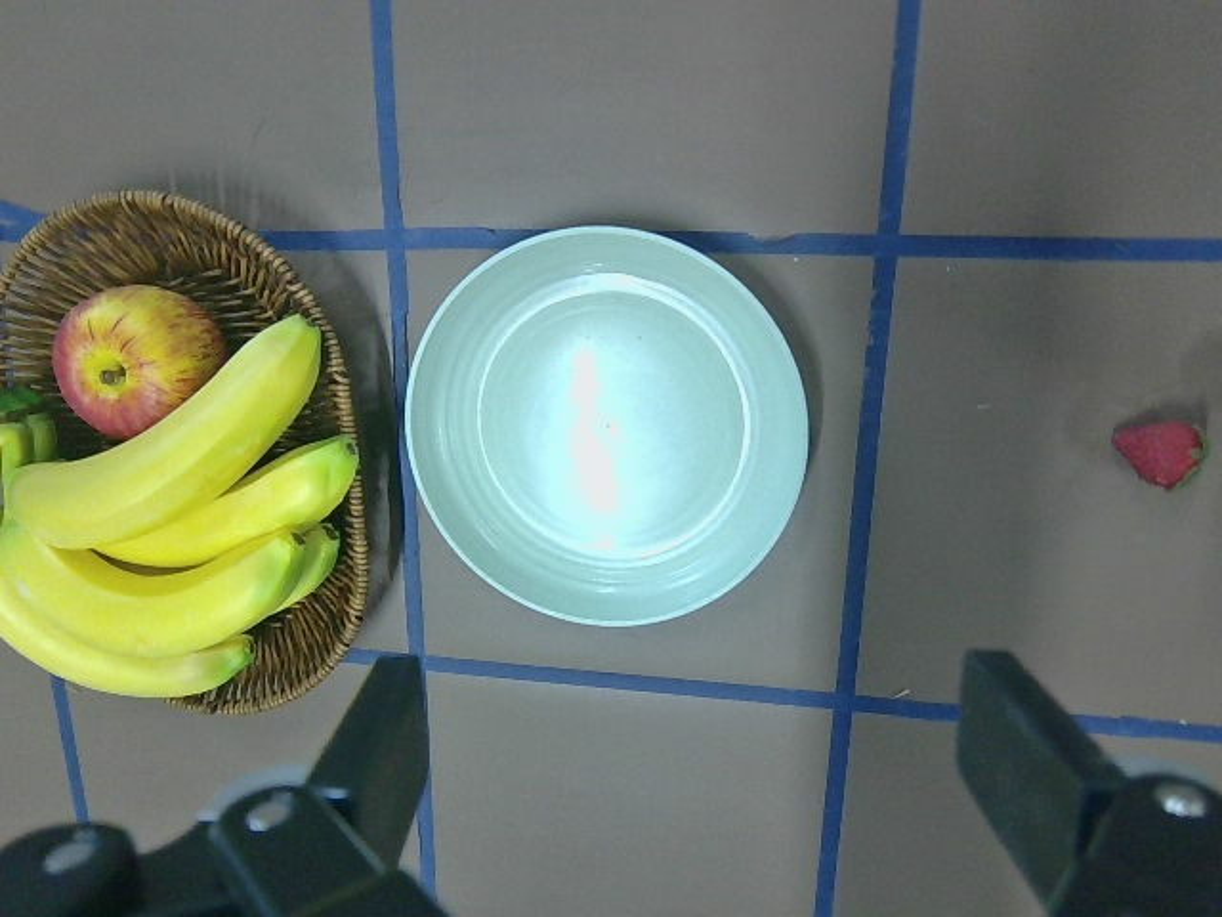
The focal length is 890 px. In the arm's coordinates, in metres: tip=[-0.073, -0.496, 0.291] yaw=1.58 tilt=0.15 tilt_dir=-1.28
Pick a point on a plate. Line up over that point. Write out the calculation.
Plate: at (608, 428)
Where the gripper would land: (747, 393)
Error right in the image ≈ -0.069 m
Error up in the image ≈ -0.019 m
Image right, in the arm's axes = (cos(yaw), sin(yaw)) = (cos(1.58), sin(1.58)) = (-0.009, 1.000)
Image up, in the arm's axes = (-sin(yaw), cos(yaw)) = (-1.000, -0.009)
Move = error right · image right + error up · image up = -0.069 · (-0.009, 1.000) + (-0.019) · (-1.000, -0.009) = (0.020, -0.069) m
Goal = tip + move = (-0.073, -0.496) + (0.020, -0.069) = (-0.053, -0.565) m
Length of the move = √(0.020² + (-0.069)²) = 0.072 m
Lined up before moving (within 0.02 m)? 0.072 ≥ 0.02, so no
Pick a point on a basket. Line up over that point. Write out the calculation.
Basket: at (121, 237)
Where the gripper would land: (747, 393)
Error right in the image ≈ -0.310 m
Error up in the image ≈ 0.079 m
Image right, in the arm's axes = (cos(yaw), sin(yaw)) = (cos(1.58), sin(1.58)) = (-0.009, 1.000)
Image up, in the arm's axes = (-sin(yaw), cos(yaw)) = (-1.000, -0.009)
Move = error right · image right + error up · image up = -0.310 · (-0.009, 1.000) + 0.079 · (-1.000, -0.009) = (-0.076, -0.311) m
Goal = tip + move = (-0.073, -0.496) + (-0.076, -0.311) = (-0.149, -0.807) m
Length of the move = √((-0.076)² + (-0.311)²) = 0.320 m
Lined up before moving (within 0.02 m)? 0.320 ≥ 0.02, so no
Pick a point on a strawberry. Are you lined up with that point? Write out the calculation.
Strawberry: at (1165, 449)
Where the gripper would land: (747, 393)
Error right in the image ≈ 0.183 m
Error up in the image ≈ -0.021 m
Image right, in the arm's axes = (cos(yaw), sin(yaw)) = (cos(1.58), sin(1.58)) = (-0.009, 1.000)
Image up, in the arm's axes = (-sin(yaw), cos(yaw)) = (-1.000, -0.009)
Move = error right · image right + error up · image up = 0.183 · (-0.009, 1.000) + (-0.021) · (-1.000, -0.009) = (0.019, 0.183) m
Goal = tip + move = (-0.073, -0.496) + (0.019, 0.183) = (-0.054, -0.313) m
Length of the move = √(0.019² + 0.183²) = 0.184 m
Lined up (within 0.02 m)? 0.184 ≥ 0.02, so no
